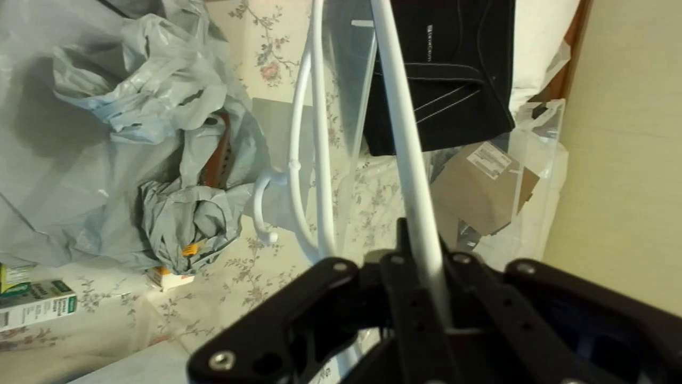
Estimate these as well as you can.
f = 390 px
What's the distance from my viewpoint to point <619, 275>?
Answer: 166.7 centimetres.
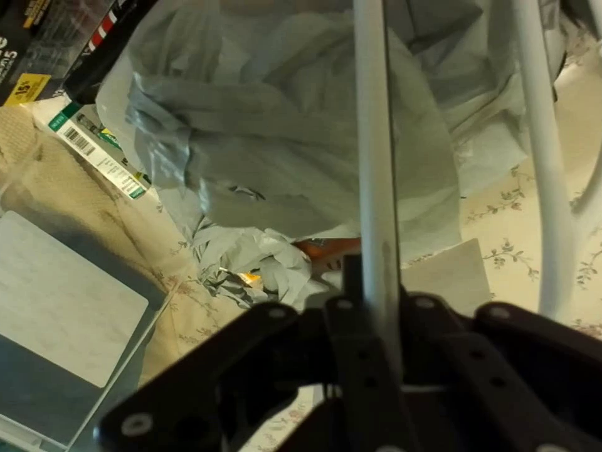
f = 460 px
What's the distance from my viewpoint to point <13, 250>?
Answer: 39.1 centimetres.
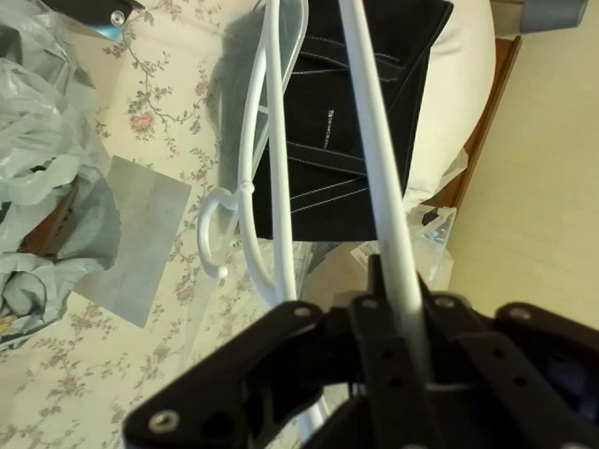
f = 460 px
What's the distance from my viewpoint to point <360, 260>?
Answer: 123.5 centimetres.
